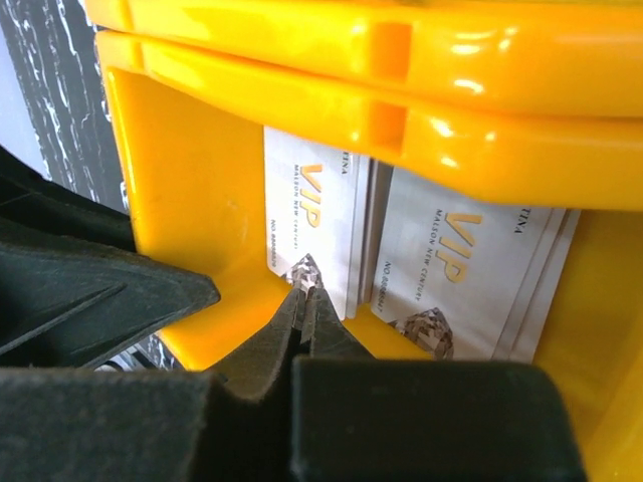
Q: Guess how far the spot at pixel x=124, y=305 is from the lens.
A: 16.6 cm
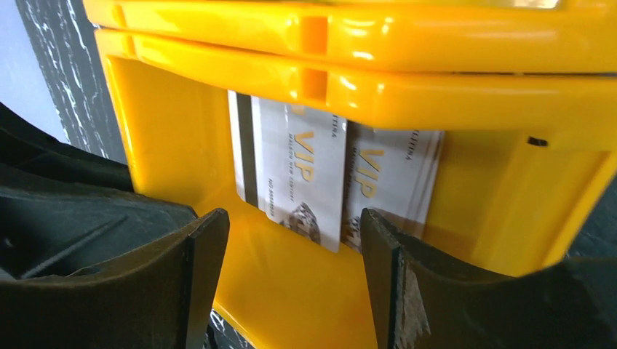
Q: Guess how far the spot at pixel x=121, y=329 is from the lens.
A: 6.2 cm
